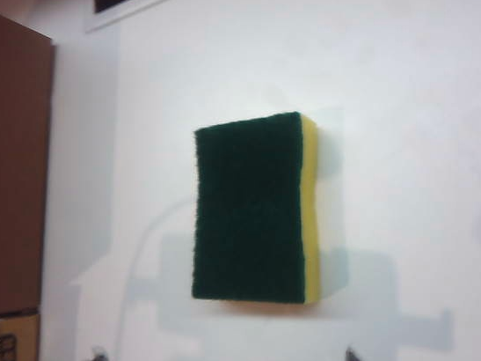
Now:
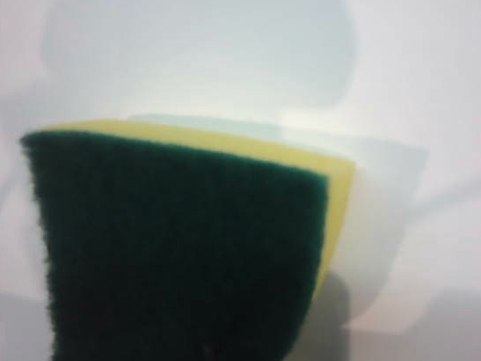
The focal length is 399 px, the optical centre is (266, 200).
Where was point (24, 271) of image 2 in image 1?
out of view
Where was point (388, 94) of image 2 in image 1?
out of view
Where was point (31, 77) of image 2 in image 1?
out of view
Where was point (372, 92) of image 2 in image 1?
out of view
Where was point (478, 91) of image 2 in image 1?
out of view
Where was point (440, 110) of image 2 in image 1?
out of view
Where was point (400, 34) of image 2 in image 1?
out of view
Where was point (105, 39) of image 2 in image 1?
out of view
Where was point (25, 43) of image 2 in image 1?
out of view
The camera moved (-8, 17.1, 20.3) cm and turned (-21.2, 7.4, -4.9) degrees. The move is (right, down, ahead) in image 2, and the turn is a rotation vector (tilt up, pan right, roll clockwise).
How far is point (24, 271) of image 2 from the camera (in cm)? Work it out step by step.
In image 1: out of view, so can't triangulate
Depth by eye ~ 14.7 cm
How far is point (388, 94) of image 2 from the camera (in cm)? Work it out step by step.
In image 1: out of view, so can't triangulate
Depth by eye ~ 9.4 cm
